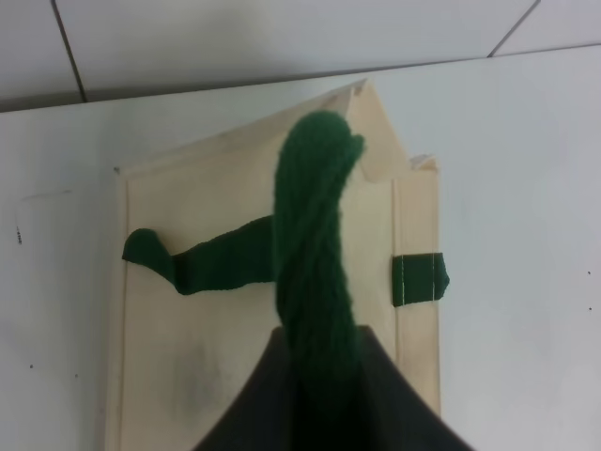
> Check if the spot at <594, 235> is closer to camera than the bag near <189, 329>. (yes/no)
no
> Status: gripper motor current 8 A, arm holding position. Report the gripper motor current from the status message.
The gripper motor current is 8 A.
> Estimate the extra distance from the camera to the spot at <170, 154> compared with the spot at <42, 22>. Measure in inches. Leave out the unit.
2.8
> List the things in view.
A beige paper item with dark green markings, a dark green gripper part, and a pale surface with thin dark seams.
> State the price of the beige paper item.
I can't tell from the photo.
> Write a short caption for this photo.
A dark green gripper part reaches over a beige, folded paper item with green markings on a pale surface.
